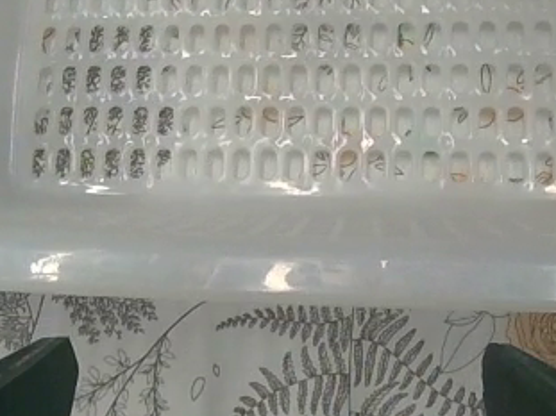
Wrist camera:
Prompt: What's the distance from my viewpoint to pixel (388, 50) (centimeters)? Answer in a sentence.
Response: Pixel (388, 50) sits 26.0 cm from the camera.

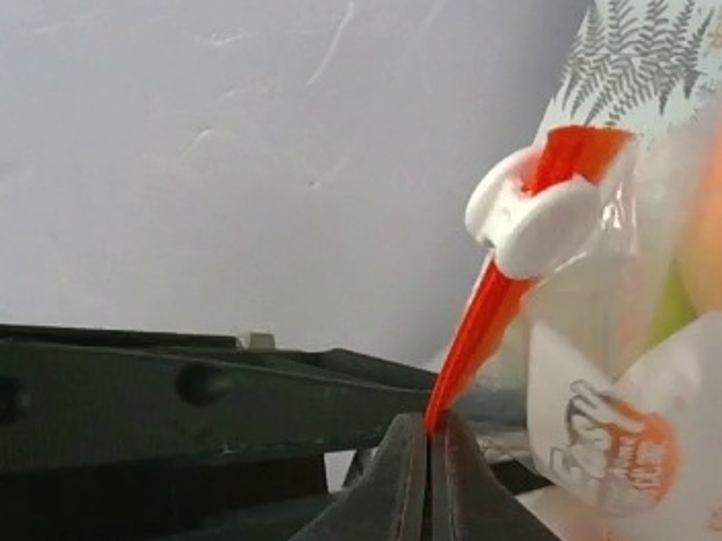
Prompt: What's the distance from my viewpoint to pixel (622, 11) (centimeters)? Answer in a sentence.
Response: Pixel (622, 11) sits 50.1 cm from the camera.

